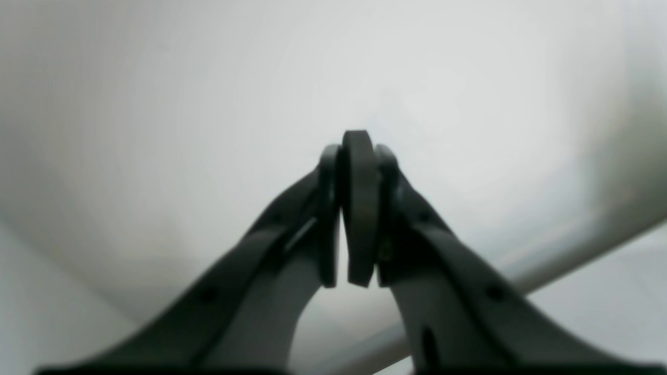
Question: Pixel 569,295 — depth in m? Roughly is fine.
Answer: Approximately 0.55 metres.

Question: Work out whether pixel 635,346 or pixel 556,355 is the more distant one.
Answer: I think pixel 635,346.

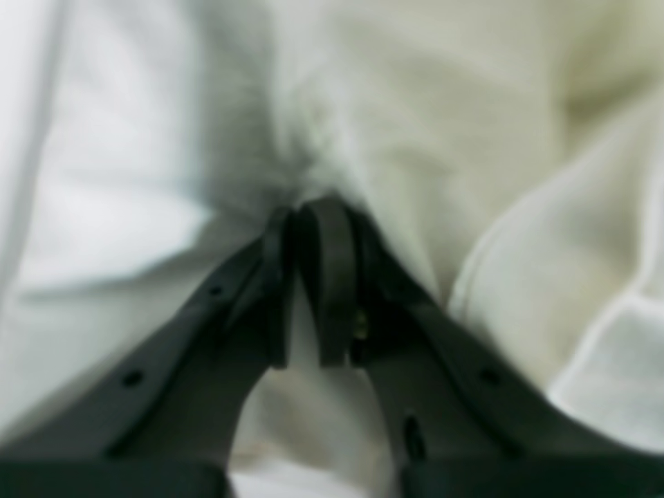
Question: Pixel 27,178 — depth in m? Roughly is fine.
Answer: Approximately 0.10 metres.

